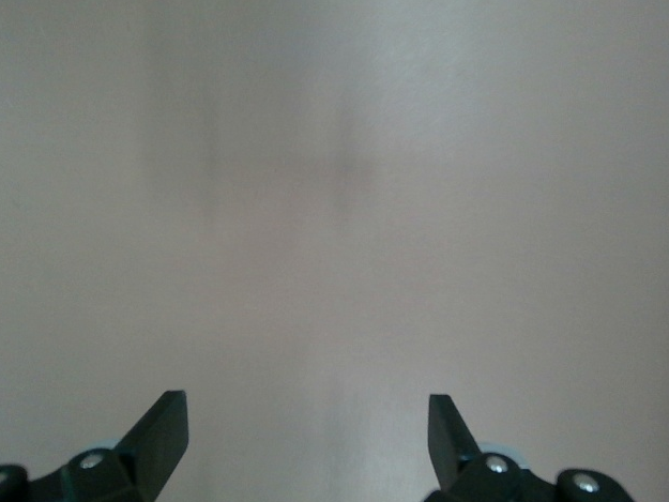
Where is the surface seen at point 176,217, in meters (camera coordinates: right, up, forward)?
(-0.118, 0.025, 0.308)

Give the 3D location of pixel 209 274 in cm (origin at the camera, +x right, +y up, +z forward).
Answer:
(-9.3, -1.8, 30.9)

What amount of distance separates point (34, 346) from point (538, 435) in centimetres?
38.9

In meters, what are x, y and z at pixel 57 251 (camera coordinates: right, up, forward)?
(-0.208, 0.000, 0.310)

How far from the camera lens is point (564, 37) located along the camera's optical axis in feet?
0.98

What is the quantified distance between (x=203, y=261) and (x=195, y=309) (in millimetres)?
37

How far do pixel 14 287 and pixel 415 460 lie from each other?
0.33 meters

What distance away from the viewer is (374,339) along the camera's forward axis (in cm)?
31.0

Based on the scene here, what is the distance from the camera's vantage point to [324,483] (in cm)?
31.4

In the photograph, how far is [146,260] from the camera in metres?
0.31

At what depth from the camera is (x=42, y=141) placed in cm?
30.7

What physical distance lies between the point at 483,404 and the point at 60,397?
12.64 inches

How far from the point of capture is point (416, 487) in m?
0.31

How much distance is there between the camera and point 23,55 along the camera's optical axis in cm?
30.5

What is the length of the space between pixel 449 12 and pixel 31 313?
383 mm

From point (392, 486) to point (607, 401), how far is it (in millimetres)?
176

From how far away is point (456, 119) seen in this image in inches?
11.95

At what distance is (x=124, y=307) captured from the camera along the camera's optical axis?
1.020 ft
